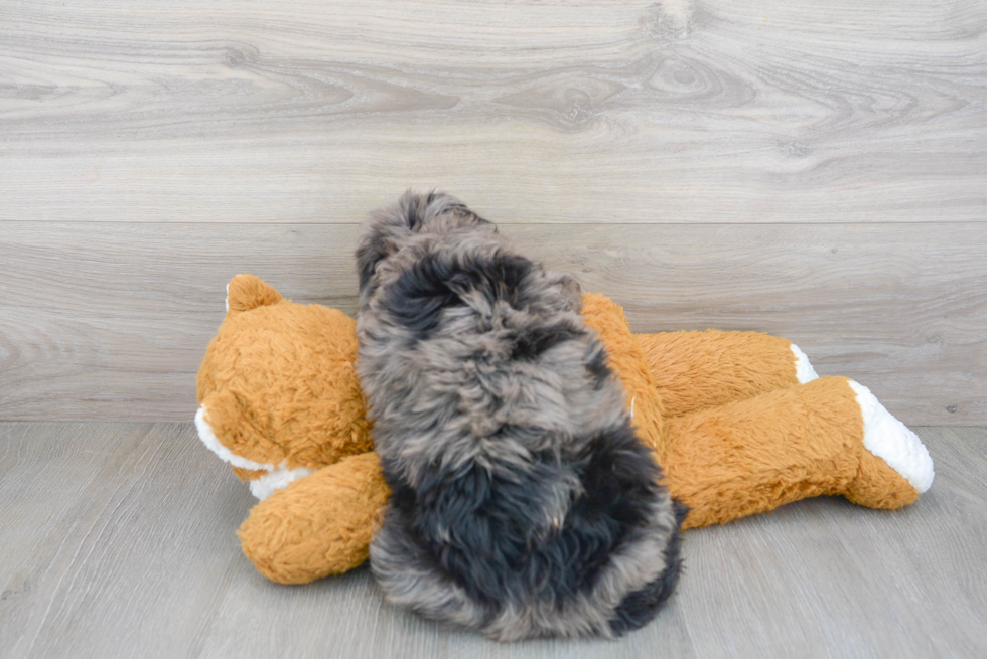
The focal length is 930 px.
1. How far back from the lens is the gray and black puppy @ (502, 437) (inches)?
22.5
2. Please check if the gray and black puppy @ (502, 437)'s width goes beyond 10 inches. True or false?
false
